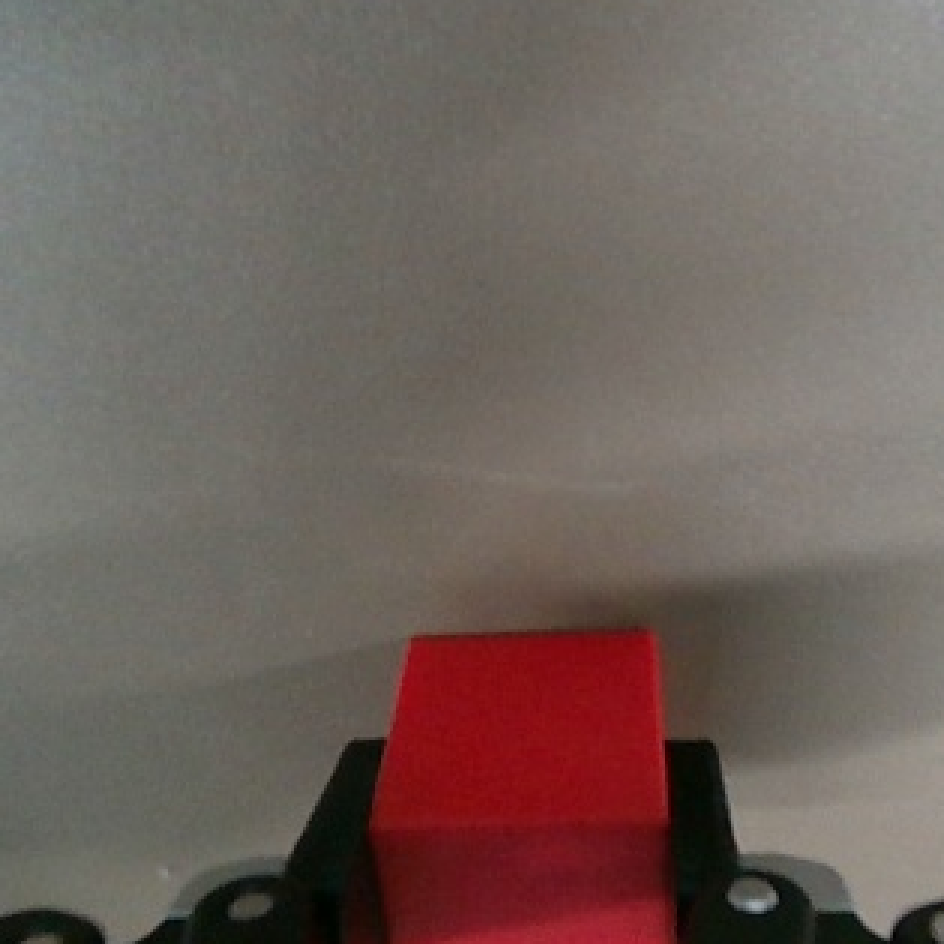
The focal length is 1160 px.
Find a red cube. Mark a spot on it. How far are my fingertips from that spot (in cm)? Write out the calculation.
Where the fingertips would meet: pixel (530, 801), depth ≈ 16.4 cm
Red cube: pixel (522, 846), depth ≈ 12.9 cm
Ahead = object depth − fingertip depth = 12.9 − 16.4 = -3.5 cm
Right of the fingertips ≈ 0.1 cm
Down from the fingertips ≈ -0.7 cm
Distance = √(ahead² + right² + down²) = √((-3.5)² + 0.1² + (-0.7)²) = 3.6 cm
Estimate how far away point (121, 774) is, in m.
0.170
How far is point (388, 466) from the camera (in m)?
0.148
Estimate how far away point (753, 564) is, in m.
0.155
